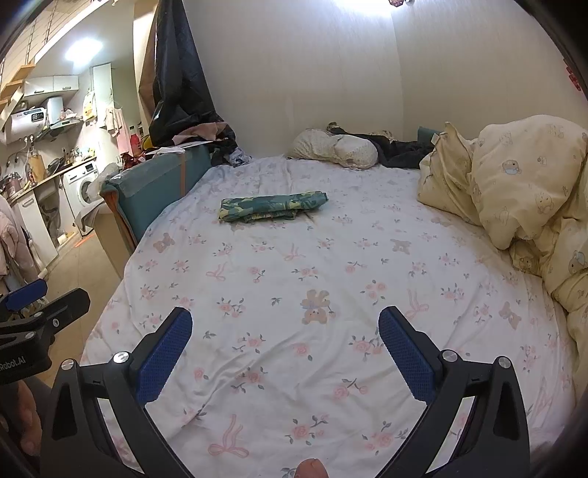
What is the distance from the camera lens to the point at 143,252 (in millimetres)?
512

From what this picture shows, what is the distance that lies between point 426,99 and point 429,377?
168.8 cm

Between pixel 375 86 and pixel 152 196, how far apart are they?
1639 millimetres

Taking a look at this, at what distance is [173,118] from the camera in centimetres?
94.6

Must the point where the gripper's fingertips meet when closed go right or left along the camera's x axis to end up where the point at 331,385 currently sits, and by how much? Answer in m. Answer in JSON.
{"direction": "right", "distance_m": 0.055}

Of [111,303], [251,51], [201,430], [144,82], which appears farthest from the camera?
[251,51]

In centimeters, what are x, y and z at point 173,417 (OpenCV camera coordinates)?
(-13.9, 21.4, 19.1)

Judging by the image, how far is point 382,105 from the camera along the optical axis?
137.2cm

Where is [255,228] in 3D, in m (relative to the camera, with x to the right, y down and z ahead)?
(-0.081, -0.041, 0.588)

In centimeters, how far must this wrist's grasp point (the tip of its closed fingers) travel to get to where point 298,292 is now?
26.5

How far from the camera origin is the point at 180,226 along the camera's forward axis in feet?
1.98

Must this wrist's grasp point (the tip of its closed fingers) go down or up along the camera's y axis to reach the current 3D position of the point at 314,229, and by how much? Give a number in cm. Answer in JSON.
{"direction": "up", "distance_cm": 7.2}

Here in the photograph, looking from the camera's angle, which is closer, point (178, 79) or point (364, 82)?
point (178, 79)

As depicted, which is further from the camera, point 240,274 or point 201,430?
point 240,274

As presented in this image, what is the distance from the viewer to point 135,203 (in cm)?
51.1

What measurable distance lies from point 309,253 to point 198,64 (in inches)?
53.33

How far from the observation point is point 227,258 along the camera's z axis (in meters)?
0.49

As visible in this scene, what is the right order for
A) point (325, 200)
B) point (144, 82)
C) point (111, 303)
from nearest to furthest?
point (111, 303)
point (325, 200)
point (144, 82)

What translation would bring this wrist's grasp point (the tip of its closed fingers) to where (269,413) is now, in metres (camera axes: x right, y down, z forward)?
(-0.021, 0.162, 0.082)

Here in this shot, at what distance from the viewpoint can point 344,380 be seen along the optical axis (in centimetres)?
24.0

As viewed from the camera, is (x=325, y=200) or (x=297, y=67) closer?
(x=325, y=200)

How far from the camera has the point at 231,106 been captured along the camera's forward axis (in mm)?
1327

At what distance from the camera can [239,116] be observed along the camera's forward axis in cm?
136.7

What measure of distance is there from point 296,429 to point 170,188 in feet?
2.66

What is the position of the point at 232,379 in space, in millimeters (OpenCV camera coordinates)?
(-70, 176, 251)

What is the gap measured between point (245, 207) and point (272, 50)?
133.3 cm

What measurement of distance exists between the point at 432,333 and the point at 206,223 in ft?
1.97
